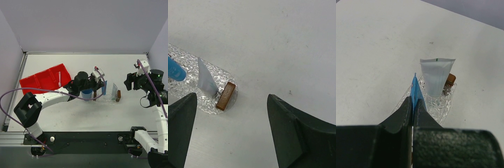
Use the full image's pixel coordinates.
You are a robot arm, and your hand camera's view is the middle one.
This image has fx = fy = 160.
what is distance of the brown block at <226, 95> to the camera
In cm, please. About 32.8 cm.
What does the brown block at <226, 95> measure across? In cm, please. About 2.1 cm.
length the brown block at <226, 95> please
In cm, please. About 6.0 cm.
